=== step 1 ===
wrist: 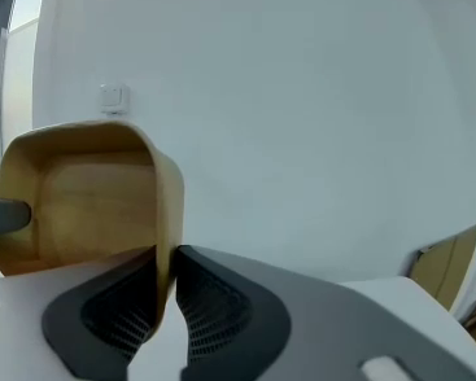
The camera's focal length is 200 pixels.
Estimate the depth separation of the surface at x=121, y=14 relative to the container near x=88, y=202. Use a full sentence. Compared with the container near x=88, y=202, the surface at x=121, y=14 is farther from the lens by 24.6 centimetres.
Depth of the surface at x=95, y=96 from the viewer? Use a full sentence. The estimated depth of the surface at x=95, y=96 from the camera is 43.8 centimetres.
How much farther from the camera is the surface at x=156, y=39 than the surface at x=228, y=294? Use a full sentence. Along the optical axis, the surface at x=156, y=39 is offset behind the surface at x=228, y=294 by 33.4 centimetres.
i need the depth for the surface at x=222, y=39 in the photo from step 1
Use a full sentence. The distance from the camera to the surface at x=222, y=39 in the photo from step 1 is 43.4 centimetres.
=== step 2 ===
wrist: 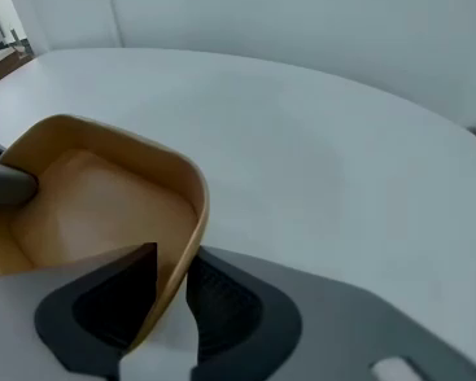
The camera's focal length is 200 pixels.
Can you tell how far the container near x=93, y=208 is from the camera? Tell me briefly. The container near x=93, y=208 sits 12.2 centimetres from the camera.
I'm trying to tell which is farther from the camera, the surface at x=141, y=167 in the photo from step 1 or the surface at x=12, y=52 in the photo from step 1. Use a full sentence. Comparing how far the surface at x=141, y=167 in the photo from step 1 and the surface at x=12, y=52 in the photo from step 1 are from the camera, the farther is the surface at x=12, y=52 in the photo from step 1.
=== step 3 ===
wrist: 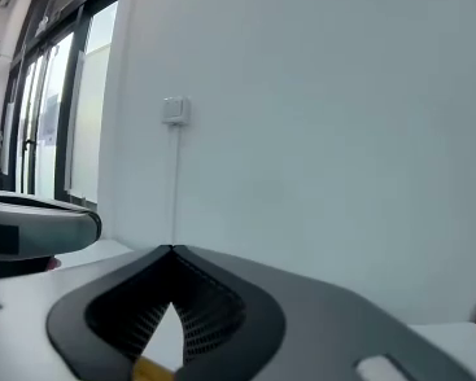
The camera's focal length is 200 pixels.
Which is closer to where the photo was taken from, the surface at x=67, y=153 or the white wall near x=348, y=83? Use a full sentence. Of the surface at x=67, y=153 and the white wall near x=348, y=83, the camera is closer to the white wall near x=348, y=83.
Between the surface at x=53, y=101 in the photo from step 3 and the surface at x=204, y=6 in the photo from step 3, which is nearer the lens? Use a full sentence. In the depth comparison of the surface at x=204, y=6 in the photo from step 3 and the surface at x=53, y=101 in the photo from step 3, the closer one is the surface at x=204, y=6 in the photo from step 3.
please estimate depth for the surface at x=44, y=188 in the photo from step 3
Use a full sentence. The surface at x=44, y=188 in the photo from step 3 is at a depth of 131.9 centimetres.
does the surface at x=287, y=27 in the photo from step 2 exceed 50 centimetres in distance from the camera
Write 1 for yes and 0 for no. 0
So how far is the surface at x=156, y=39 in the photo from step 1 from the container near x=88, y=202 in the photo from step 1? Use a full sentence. Measured point to point, the surface at x=156, y=39 in the photo from step 1 and the container near x=88, y=202 in the photo from step 1 are 53.1 centimetres apart.
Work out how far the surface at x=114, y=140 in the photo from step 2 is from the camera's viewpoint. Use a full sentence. The range from the camera to the surface at x=114, y=140 in the photo from step 2 is 11.7 centimetres.
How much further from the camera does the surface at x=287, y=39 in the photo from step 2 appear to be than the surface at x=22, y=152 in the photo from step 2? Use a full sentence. Behind the surface at x=22, y=152 in the photo from step 2, at a greater camera distance, sits the surface at x=287, y=39 in the photo from step 2, by 22.8 centimetres.
